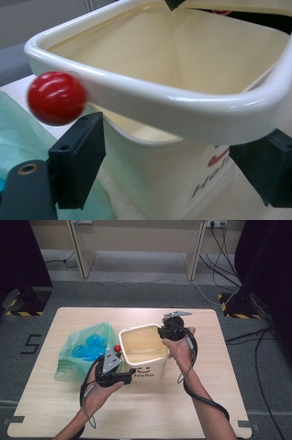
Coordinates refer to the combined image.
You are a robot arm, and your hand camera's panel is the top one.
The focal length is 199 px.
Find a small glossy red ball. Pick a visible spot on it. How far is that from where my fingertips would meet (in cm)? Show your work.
Where the fingertips would meet: at (169, 123), depth ≈ 11.4 cm
Small glossy red ball: at (57, 97), depth ≈ 9.0 cm
Forward = object depth − fingertip depth = 9.0 − 11.4 = -2.4 cm
Right of the fingertips ≈ -5.3 cm
Down from the fingertips ≈ -1.3 cm
Straight-line distance = √(forward² + right² + down²) = √((-2.4)² + (-5.3)² + (-1.3)²) = 6.0 cm
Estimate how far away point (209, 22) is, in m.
0.214
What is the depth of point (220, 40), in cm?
21.0
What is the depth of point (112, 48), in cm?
21.5
